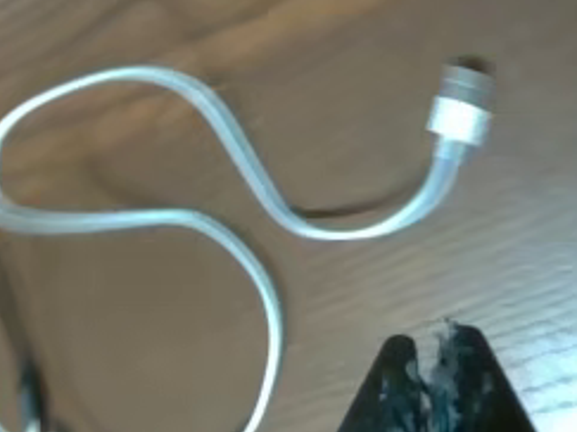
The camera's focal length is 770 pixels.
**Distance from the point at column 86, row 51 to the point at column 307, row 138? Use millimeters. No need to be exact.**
115

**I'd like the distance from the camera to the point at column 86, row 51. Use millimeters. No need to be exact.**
358

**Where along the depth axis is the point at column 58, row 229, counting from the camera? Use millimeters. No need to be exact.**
390

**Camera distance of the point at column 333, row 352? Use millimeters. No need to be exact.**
331

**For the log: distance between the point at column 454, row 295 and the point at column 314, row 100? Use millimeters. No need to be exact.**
95

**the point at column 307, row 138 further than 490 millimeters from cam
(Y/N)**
N.

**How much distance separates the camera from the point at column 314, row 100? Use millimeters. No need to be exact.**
309

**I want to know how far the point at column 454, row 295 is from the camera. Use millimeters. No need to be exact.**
299

